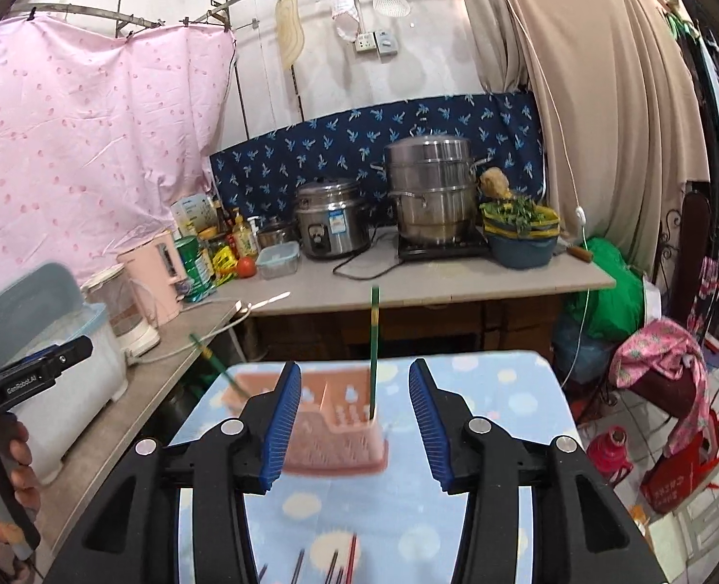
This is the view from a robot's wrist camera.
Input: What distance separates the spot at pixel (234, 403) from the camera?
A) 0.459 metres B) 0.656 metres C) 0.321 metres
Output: C)
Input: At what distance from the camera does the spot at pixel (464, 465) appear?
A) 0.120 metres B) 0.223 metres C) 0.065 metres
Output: C)
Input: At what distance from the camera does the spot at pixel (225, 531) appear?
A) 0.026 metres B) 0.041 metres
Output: B)
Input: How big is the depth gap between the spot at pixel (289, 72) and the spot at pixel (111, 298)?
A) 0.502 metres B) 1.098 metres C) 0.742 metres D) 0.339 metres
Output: A)
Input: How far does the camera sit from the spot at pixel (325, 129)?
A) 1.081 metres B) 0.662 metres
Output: A)
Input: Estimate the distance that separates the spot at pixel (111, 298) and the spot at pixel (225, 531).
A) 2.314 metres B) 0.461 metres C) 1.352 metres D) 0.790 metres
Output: D)
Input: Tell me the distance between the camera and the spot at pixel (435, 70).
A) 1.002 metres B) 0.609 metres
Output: A)
